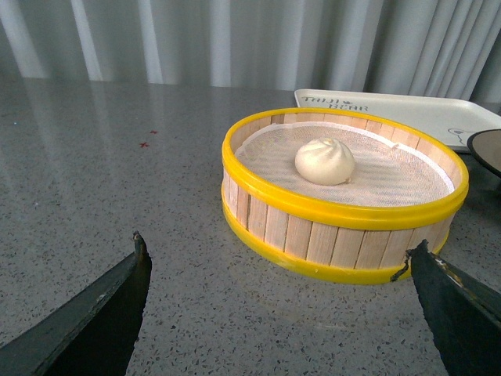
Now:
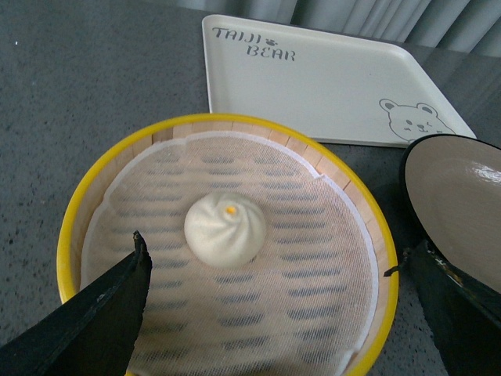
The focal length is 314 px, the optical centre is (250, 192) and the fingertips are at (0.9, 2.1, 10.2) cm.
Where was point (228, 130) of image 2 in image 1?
[321, 121]
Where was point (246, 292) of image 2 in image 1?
[343, 196]
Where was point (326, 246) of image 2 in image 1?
[406, 183]
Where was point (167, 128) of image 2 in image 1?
[281, 114]
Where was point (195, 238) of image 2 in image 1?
[303, 159]
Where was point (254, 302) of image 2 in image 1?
[350, 201]
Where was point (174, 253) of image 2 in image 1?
[288, 176]
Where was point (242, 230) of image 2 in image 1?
[337, 150]
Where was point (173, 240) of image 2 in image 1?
[286, 171]
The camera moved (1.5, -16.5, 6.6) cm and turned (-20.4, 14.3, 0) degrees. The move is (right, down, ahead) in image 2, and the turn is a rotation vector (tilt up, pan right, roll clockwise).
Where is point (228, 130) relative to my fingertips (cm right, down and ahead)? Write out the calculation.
Same point in image 1: (321, 121)
Lens distortion: small
Corrected for the turn = (321, 121) rotated by (20.4, -14.3, 0) degrees = (245, -9)
Disparity in y = -9 - 130 = -139 px
Pixels from centre = -9 - 192 = -201 px
Depth = (focal length * move down - pixels from centre * move ahead) / disparity = (314 * (-16.5) - (-201) * 6.6) / (-139) = (-5181 - (-1326.6)) / (-139) = -3854.4 / (-139) = 27.7 cm
Right of the camera = (x - centre x) * depth / focal length = (228 - 250) * 27.7 / 314 = -1.9 cm
Down from the camera = (y - centre y) * depth / focal length = (130 - 192) * 27.7 / 314 = -5.5 cm
From the fingertips = (right, down, depth) - fingertips = (-1.9, -5.5, 27.7) - (0.9, 2.1, 10.2) = (-2.8, -7.6, 17.5) cm
Would closing now pinch that exact spot? no
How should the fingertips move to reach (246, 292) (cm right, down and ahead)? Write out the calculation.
Same point in image 1: (343, 196)
Lens distortion: small
Corrected for the turn = (343, 196) rotated by (20.4, -14.3, 0) degrees = (264, 81)
Disparity in y = 81 - 292 = -211 px
Pixels from centre = 81 - 192 = -111 px
Depth = (focal length * move down - pixels from centre * move ahead) / disparity = (314 * (-16.5) - (-111) * 6.6) / (-211) = (-5181 - (-732.6)) / (-211) = -4448.4 / (-211) = 21.1 cm
Right of the camera = (x - centre x) * depth / focal length = (246 - 250) * 21.1 / 314 = -0.3 cm
Down from the camera = (y - centre y) * depth / focal length = (292 - 192) * 21.1 / 314 = 6.7 cm
From the fingertips = (right, down, depth) - fingertips = (-0.3, 6.7, 21.1) - (0.9, 2.1, 10.2) = (-1.2, 4.6, 10.9) cm
Would closing now pinch that exact spot? no
